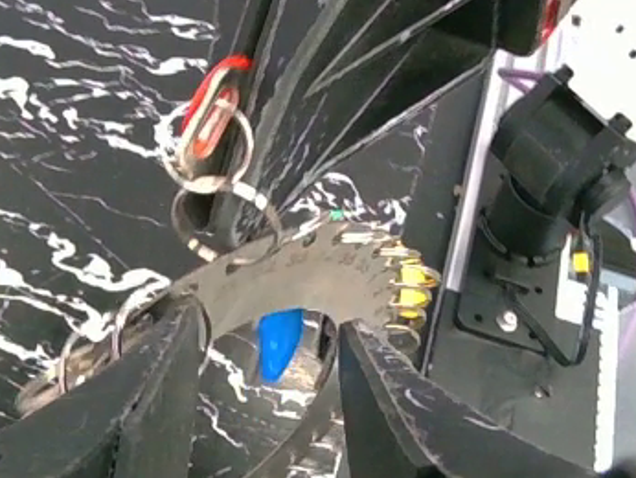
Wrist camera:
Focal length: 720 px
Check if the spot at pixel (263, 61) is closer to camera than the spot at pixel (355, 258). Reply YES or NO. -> YES
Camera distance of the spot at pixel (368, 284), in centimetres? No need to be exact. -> 19cm
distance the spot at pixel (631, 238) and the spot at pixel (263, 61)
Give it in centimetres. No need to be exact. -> 52cm
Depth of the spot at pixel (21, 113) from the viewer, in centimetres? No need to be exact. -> 57cm
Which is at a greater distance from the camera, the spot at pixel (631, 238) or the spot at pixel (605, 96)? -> The spot at pixel (631, 238)
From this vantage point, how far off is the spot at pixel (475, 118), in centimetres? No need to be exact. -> 65cm
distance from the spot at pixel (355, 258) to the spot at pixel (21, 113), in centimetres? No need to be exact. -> 48cm
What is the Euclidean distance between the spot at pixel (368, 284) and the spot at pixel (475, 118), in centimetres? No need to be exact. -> 49cm
